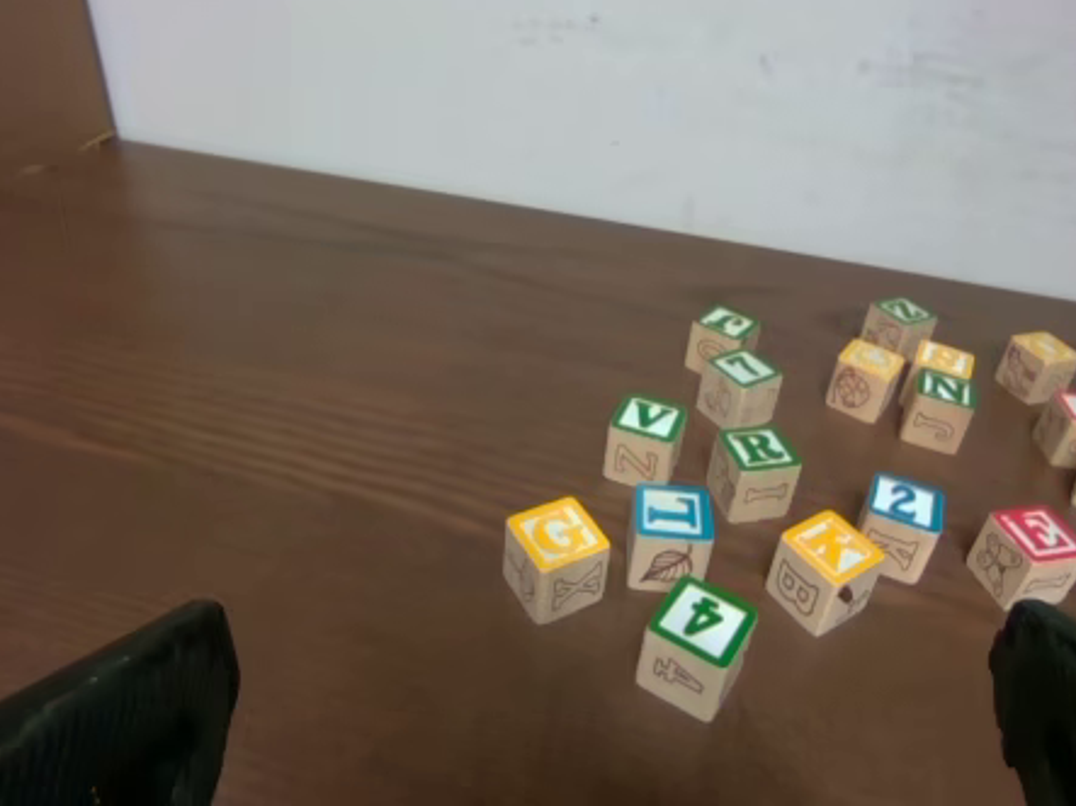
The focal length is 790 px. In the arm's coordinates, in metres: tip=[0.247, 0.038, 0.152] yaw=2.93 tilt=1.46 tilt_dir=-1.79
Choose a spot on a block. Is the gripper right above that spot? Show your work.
Block: at (703, 625)
Spot straight below the gripper: below the picture
Offset right in the picture ≈ 0.048 m
Offset up in the picture ≈ 0.117 m
Picture right, in the arm's axes = (cos(yaw), sin(yaw)) = (cos(2.93), sin(2.93)) = (-0.978, 0.210)
Picture up, in the arm's axes = (-sin(yaw), cos(yaw)) = (-0.210, -0.978)
Move = offset right × picture right + offset up × picture up = 0.048 × (-0.978, 0.210) + 0.117 × (-0.210, -0.978) = (-0.072, -0.104) m
Target = tip + move = (0.247, 0.038) + (-0.072, -0.104) = (0.175, -0.066) m
Distance to move = √((-0.072)² + (-0.104)²) = 0.126 m
Lined up (within 0.02 m)? 0.126 ≥ 0.02, so no
